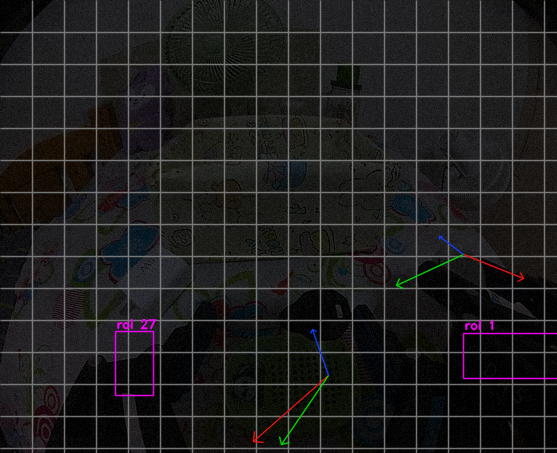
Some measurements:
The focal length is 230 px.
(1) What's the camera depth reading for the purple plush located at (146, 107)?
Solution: Somewhere near 403 mm.
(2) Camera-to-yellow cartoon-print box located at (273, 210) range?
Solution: 167 mm.
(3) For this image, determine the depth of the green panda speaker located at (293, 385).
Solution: The camera is 119 mm from the green panda speaker located at (293, 385).
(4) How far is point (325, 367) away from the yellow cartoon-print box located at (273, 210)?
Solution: Around 118 mm.
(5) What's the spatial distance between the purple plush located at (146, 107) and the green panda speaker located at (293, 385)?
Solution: Roughly 568 mm in a straight line.
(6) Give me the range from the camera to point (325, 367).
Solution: Roughly 128 mm.
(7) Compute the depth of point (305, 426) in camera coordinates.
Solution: About 97 mm.
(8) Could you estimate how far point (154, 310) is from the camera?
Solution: Estimated at 152 mm.
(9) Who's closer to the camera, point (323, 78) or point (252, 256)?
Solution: That's point (252, 256).
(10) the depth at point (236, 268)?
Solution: I'd say 202 mm.
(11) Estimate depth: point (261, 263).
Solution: It's about 208 mm away.
